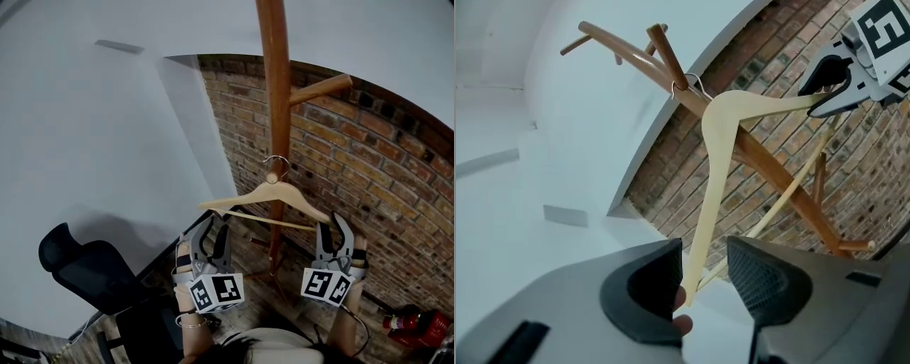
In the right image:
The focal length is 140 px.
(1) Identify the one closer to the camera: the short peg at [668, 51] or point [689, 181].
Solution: The short peg at [668, 51].
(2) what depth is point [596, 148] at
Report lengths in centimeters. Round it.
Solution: 54 centimeters.
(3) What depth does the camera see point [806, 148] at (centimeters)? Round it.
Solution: 36 centimeters.
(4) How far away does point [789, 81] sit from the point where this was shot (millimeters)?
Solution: 311 millimeters.
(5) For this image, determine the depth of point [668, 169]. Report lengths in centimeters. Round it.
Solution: 59 centimeters.
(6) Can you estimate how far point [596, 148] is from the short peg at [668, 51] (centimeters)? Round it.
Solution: 53 centimeters.
